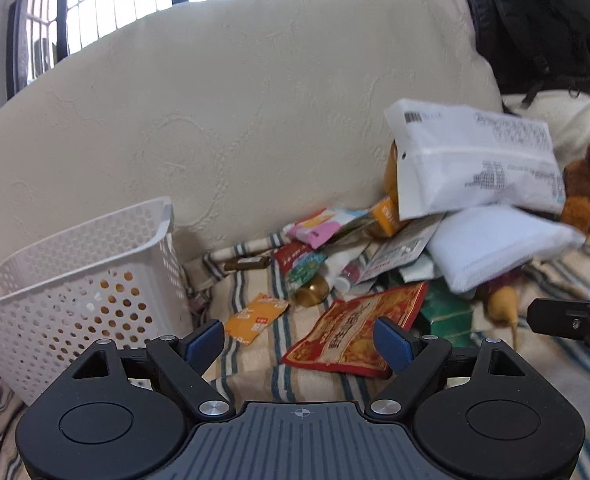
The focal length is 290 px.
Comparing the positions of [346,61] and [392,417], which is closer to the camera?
[392,417]

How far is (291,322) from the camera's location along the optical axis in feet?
1.020

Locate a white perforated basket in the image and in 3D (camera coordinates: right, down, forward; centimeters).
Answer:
[81, 276], at (-17.1, 2.7, 18.7)

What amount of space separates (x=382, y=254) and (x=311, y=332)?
0.422 ft

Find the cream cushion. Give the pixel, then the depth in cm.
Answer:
(230,123), 42.3 cm

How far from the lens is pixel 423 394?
0.064 m

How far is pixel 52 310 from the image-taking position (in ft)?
0.610

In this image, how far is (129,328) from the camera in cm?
21.9

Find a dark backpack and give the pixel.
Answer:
[542, 34]

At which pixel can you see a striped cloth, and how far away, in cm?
(249, 362), 27.2 cm

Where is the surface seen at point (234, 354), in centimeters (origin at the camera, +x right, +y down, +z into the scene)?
(-6.4, 12.1, 28.9)

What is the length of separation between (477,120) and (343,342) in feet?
0.945

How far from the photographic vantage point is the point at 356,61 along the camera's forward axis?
416 mm

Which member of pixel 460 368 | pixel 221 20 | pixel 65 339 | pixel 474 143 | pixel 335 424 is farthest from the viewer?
pixel 221 20

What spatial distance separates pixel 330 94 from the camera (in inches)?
16.70

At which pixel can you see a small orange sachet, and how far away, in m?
(255, 318), 0.332 m

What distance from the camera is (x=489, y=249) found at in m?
0.189

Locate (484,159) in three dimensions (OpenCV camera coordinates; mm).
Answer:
(202, -88, 255)

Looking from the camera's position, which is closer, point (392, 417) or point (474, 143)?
point (392, 417)

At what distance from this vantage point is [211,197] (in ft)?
1.461

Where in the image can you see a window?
(105, 15)

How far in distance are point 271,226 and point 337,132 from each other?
183mm

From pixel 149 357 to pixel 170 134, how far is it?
0.428m
